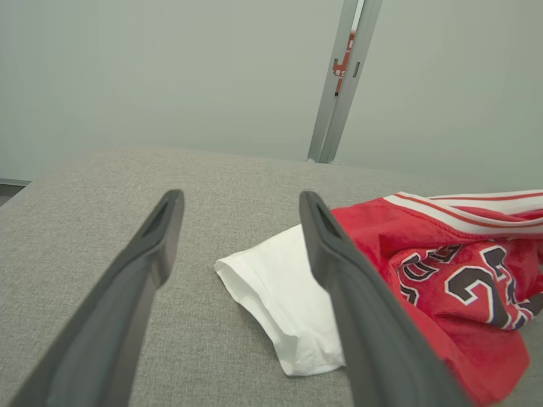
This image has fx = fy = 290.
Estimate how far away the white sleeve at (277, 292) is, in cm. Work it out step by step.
Actual size ≈ 10.4 cm
Opposite edges: (257, 245), (313, 373)
Size in the image = √((313 − 257)² + (373 − 245)²) = 140 px
Distance = focal length × actual size ÷ size in the image = 290 × 10.4 ÷ 140 = 21.5 cm
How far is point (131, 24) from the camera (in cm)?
64.9
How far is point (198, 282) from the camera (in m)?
0.247
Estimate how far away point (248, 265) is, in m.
0.237
